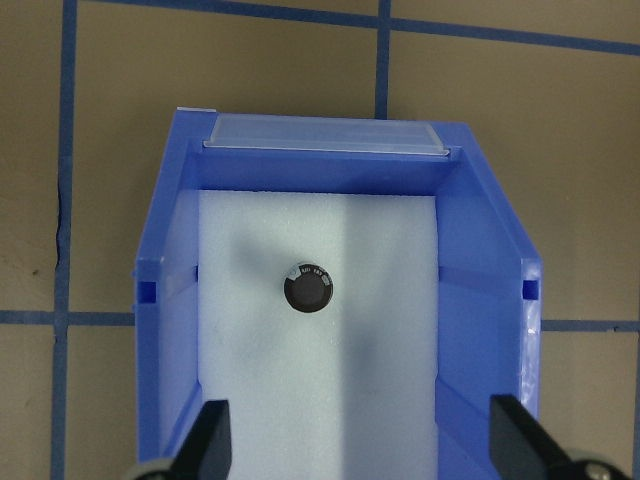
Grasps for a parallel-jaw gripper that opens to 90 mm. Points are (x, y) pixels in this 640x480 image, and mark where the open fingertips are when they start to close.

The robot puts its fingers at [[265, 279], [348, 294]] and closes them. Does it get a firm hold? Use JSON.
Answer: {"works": true}

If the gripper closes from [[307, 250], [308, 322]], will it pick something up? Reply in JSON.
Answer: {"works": false, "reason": "blocked"}

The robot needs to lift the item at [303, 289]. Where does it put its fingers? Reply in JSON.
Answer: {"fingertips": [[277, 312], [336, 261]]}

